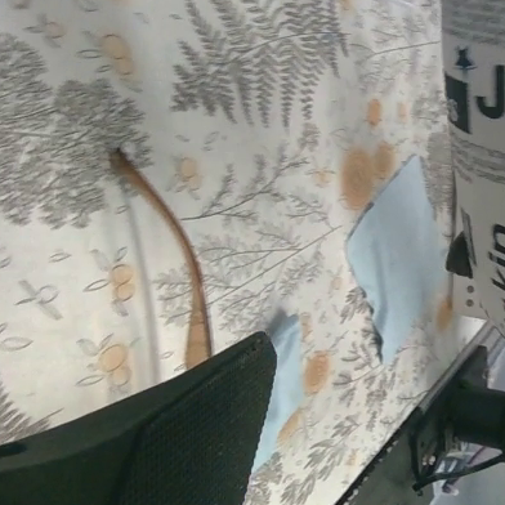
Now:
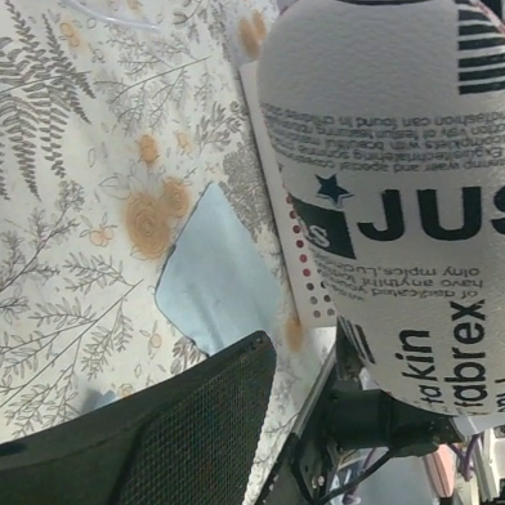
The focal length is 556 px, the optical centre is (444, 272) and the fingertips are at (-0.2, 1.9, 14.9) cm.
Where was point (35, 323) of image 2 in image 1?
[258, 238]
